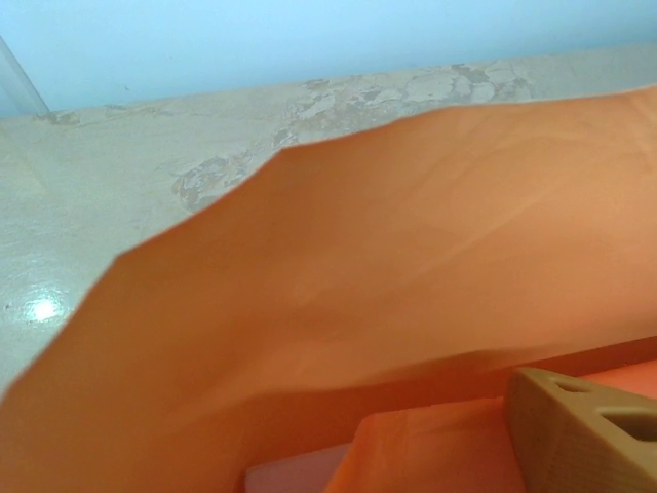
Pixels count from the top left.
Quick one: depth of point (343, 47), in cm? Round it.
48 cm
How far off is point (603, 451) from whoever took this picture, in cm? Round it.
6 cm
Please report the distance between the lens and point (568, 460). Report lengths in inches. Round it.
3 in
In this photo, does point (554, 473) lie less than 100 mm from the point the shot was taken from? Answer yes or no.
yes
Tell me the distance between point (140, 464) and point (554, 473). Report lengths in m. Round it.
0.09 m
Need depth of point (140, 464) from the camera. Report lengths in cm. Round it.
9 cm
